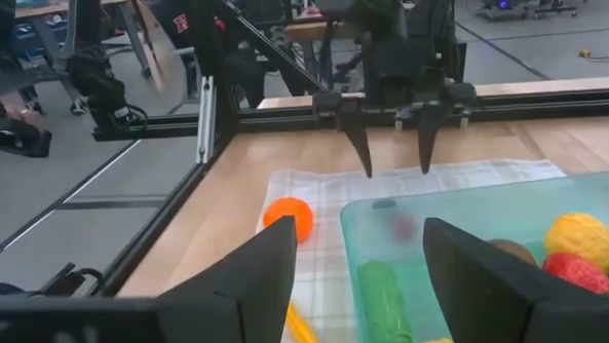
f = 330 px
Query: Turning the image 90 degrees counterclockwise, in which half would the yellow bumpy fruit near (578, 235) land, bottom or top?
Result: Top
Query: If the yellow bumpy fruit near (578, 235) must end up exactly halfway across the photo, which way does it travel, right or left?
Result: Left
